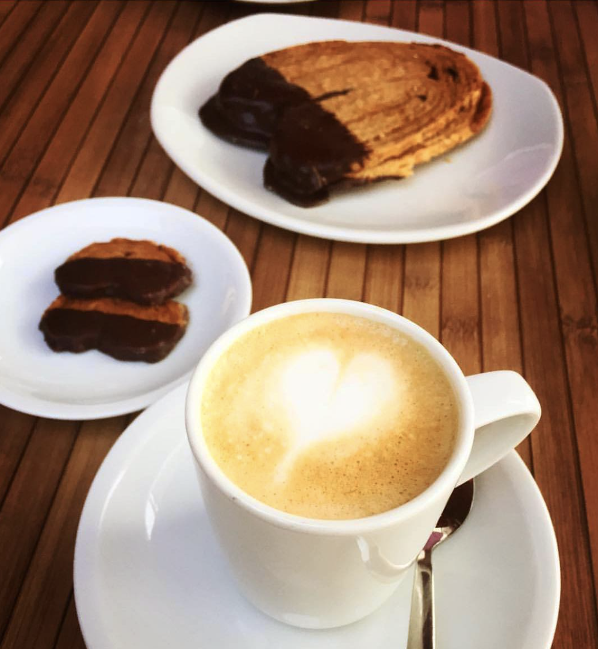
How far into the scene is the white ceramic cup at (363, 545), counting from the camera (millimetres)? 289 mm
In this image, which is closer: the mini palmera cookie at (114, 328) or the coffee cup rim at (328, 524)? The coffee cup rim
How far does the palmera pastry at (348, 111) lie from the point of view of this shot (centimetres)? 47.7 cm
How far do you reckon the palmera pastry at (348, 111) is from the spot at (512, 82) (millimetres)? 97 mm
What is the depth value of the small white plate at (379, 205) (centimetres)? 46.3 cm
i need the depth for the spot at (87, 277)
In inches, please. 16.1 in
